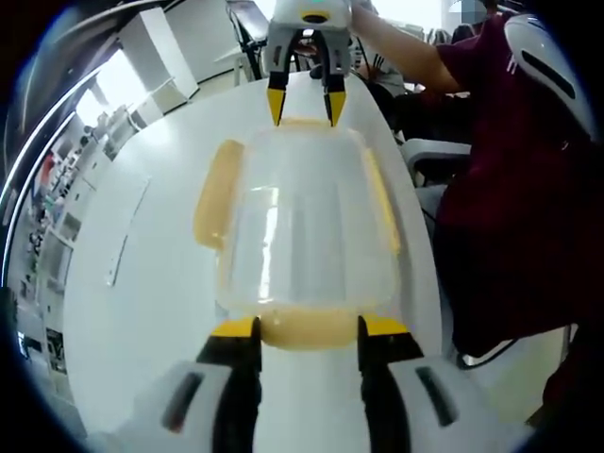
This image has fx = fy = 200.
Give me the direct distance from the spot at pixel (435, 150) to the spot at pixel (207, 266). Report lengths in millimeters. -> I get 559 millimeters.
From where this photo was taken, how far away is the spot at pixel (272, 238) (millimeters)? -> That's 155 millimeters.
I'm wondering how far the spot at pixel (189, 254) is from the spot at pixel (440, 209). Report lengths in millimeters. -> Roughly 503 millimeters.
